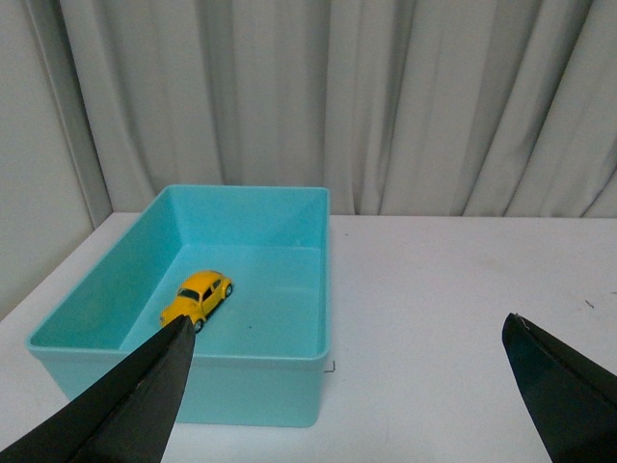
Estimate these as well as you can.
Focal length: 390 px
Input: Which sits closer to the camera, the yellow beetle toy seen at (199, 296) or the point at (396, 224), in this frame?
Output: yellow beetle toy seen at (199, 296)
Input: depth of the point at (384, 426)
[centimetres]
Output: 35.0
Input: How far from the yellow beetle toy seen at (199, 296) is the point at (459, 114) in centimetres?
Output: 45.6
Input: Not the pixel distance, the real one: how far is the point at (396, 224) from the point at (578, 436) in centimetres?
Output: 63.1
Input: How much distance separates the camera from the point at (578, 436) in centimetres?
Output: 7.7
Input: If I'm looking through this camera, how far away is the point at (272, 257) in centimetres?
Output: 58.4
